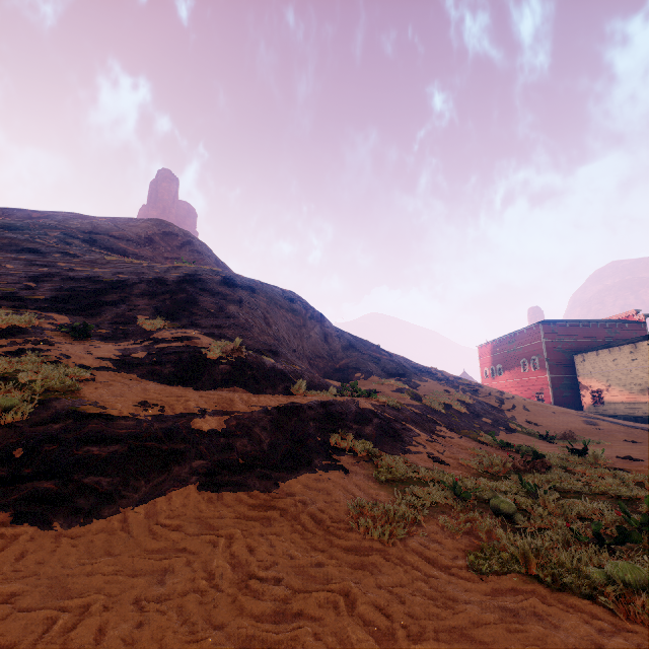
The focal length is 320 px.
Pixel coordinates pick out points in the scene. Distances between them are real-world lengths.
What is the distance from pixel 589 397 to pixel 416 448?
115ft

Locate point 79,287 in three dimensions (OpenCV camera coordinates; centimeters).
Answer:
(-934, -141, 1238)

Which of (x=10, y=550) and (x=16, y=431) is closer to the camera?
(x=10, y=550)

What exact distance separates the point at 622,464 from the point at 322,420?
9010mm

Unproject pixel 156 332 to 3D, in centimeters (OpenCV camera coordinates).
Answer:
(-552, 25, 1067)

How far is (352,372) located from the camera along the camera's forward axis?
800 inches

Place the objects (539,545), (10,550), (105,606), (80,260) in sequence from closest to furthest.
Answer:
(105,606) → (10,550) → (539,545) → (80,260)

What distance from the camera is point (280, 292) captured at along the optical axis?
896 inches

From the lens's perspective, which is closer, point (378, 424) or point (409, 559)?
point (409, 559)

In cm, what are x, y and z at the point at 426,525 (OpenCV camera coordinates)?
(135, 267, 430)

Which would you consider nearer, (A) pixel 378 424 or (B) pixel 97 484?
(B) pixel 97 484

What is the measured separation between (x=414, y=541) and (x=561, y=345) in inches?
1643

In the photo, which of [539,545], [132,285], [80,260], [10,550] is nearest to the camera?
[10,550]

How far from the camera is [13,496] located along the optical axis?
348 centimetres

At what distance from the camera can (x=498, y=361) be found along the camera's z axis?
46.4 meters

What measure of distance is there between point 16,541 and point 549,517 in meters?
6.33

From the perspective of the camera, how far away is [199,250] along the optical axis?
1350 inches

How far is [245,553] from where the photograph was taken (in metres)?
3.20

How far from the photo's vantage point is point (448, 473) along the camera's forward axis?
6.89m

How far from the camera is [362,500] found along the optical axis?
195 inches

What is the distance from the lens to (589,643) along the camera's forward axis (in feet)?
7.48

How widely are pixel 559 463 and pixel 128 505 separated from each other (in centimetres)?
1014

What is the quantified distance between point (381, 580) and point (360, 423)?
17.1 ft
